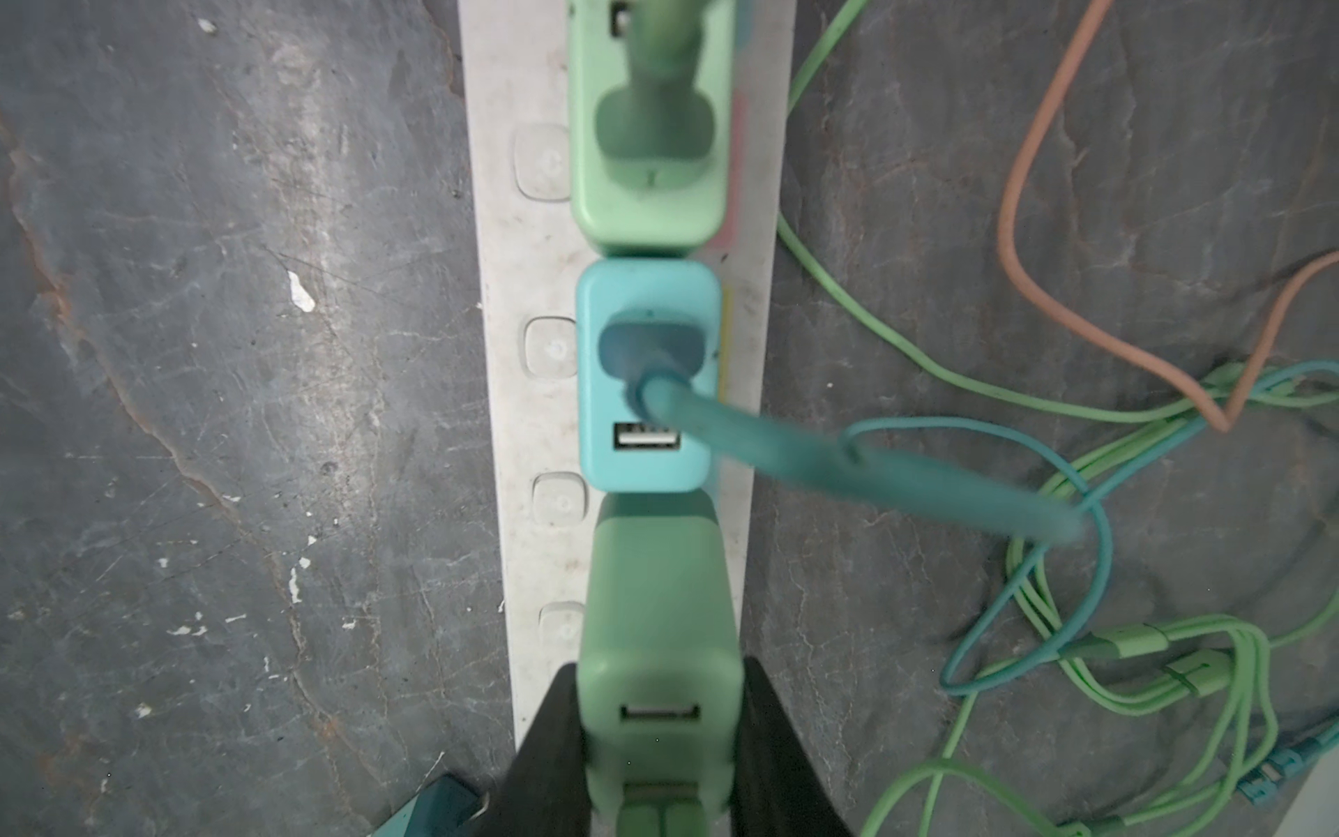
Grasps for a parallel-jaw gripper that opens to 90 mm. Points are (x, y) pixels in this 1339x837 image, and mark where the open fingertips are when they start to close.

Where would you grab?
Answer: [[741, 478], [799, 318]]

